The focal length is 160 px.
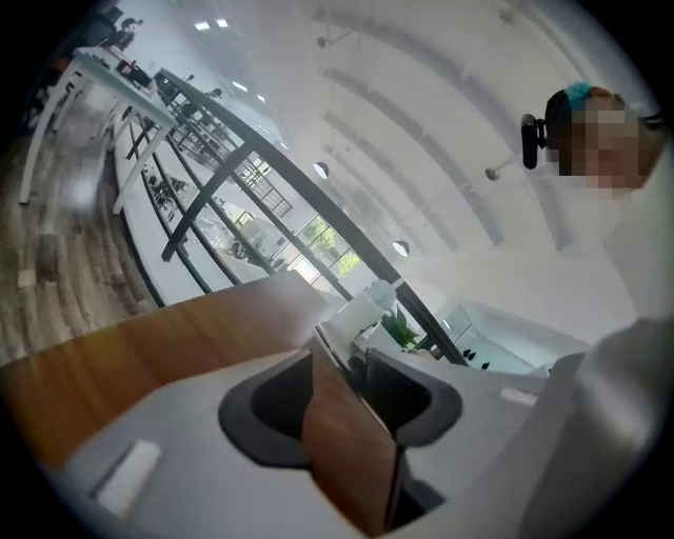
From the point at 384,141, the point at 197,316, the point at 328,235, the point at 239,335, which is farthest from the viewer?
the point at 328,235

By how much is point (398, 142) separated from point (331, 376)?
4182mm

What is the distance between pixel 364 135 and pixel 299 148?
7.053 ft

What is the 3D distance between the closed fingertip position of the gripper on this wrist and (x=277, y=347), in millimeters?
124

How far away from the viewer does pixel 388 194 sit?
4.50 m

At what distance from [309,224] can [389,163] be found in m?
3.99

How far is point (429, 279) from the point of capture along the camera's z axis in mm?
4132

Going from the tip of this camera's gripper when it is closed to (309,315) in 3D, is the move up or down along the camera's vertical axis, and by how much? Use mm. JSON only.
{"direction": "down", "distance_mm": 45}

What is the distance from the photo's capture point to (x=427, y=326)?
2.318 feet

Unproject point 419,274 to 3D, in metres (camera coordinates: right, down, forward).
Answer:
(2.555, 0.091, 4.724)

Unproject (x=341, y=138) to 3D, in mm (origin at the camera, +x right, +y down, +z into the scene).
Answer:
(83, -3990, 3946)

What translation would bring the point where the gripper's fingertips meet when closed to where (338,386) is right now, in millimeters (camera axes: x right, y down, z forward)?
(-9, 127, 107)

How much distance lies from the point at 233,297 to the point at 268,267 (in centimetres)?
54.1

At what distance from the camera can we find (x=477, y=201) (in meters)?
2.37

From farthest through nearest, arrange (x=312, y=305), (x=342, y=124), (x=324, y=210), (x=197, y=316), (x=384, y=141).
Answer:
(x=342, y=124) > (x=384, y=141) > (x=324, y=210) > (x=312, y=305) > (x=197, y=316)

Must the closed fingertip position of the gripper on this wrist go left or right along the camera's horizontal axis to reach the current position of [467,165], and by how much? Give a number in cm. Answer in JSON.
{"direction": "right", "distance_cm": 227.2}

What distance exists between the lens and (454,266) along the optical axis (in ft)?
11.77

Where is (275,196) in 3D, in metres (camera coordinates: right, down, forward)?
(-2.409, -2.854, 5.473)

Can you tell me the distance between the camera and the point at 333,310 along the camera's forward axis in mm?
532

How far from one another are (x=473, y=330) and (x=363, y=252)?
467.5 cm

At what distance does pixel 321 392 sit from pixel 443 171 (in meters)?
3.86

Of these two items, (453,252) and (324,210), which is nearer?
(324,210)

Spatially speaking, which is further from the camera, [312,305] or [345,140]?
[345,140]

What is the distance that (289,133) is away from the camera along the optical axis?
11.201 feet

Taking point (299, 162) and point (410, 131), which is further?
point (299, 162)

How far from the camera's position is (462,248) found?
11.772 feet

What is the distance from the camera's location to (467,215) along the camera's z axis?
2808 millimetres
